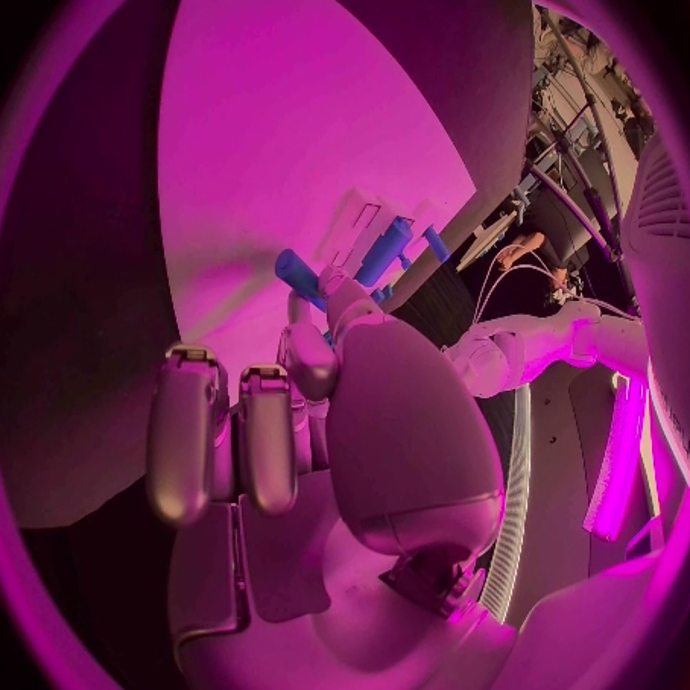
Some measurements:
what depth is the spot at (221,318) at
Roughly 13.4 centimetres from the viewpoint.
Compare the depth of the spot at (201,260) and the spot at (441,322); which is closer to the camera?
The nearer one is the spot at (201,260).
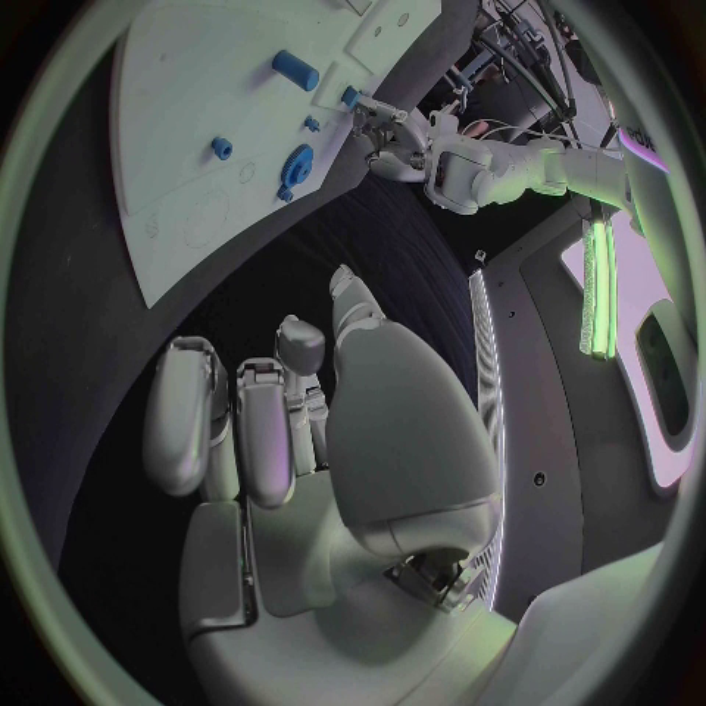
what depth is the spot at (481,309) at
Roughly 239.4 centimetres from the viewpoint.
Compare the depth of the spot at (253,161) and the spot at (411,311); which is closer to the camera?
The nearer one is the spot at (253,161).
